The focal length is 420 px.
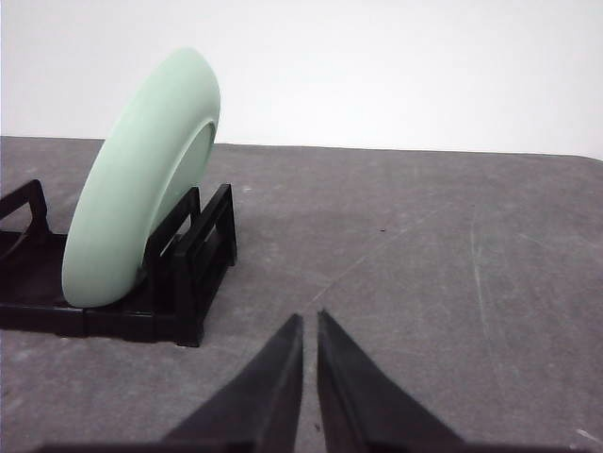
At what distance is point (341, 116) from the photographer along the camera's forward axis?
693mm

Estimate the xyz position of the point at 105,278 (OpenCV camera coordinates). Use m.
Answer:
(-0.121, 0.032, 0.254)

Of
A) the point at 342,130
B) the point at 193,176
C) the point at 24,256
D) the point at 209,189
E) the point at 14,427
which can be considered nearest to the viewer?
the point at 14,427

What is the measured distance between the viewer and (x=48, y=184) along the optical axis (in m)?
0.552

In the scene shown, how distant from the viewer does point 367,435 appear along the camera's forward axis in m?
0.068

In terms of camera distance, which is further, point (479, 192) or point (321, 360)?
point (479, 192)

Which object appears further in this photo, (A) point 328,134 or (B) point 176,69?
(A) point 328,134

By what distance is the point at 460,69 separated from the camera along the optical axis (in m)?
0.651

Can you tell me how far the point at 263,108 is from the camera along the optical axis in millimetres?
693

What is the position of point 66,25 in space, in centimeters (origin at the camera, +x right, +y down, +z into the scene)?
(-37.2, -30.6, 65.3)

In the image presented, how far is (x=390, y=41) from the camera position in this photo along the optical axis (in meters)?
0.638

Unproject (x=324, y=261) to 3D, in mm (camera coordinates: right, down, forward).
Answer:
(14, 35, 404)

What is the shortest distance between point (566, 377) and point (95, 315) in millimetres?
325

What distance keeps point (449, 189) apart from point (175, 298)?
1.322 feet

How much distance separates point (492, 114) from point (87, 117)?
0.664m

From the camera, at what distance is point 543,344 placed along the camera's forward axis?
0.313 meters

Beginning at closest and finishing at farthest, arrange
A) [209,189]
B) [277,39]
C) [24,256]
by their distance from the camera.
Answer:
[24,256], [209,189], [277,39]

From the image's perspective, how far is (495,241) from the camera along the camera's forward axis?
0.445 m

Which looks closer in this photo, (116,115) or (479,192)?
(479,192)

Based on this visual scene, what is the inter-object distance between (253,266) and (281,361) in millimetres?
305

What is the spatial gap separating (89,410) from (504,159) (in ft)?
2.108

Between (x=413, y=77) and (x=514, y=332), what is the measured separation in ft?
1.497

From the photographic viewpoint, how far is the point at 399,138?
70.3 cm
